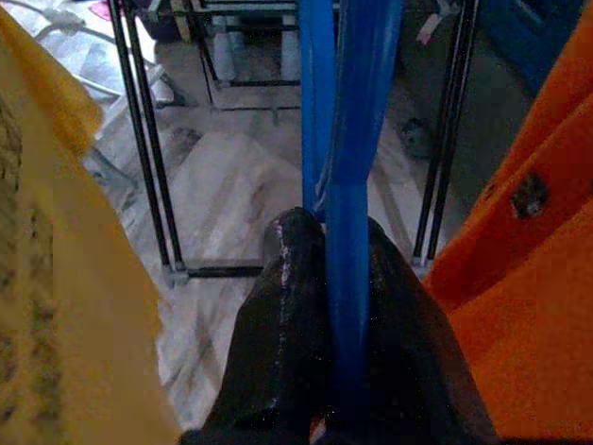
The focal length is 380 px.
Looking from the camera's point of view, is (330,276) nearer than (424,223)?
Yes

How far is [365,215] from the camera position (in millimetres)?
63

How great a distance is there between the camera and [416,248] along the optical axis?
0.883 metres

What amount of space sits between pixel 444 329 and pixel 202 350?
0.834 meters

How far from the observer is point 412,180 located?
1.109 meters

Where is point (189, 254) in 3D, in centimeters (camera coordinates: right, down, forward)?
(-27.1, 8.2, 96.9)

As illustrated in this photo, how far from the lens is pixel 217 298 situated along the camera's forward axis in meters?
0.897

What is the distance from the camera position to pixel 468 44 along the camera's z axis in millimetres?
647

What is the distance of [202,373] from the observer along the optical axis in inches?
31.25

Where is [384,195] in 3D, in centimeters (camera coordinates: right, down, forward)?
(24.8, -7.6, 107.6)

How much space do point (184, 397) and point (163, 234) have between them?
0.341 metres

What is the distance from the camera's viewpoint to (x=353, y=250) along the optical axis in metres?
0.062

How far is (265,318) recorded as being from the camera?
6.2cm

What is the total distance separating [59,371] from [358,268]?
0.255 metres

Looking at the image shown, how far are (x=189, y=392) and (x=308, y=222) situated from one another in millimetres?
801

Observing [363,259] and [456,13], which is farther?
[456,13]

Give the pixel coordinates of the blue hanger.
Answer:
(347, 167)

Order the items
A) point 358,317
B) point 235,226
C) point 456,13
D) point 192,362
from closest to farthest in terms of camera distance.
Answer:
point 358,317, point 456,13, point 192,362, point 235,226
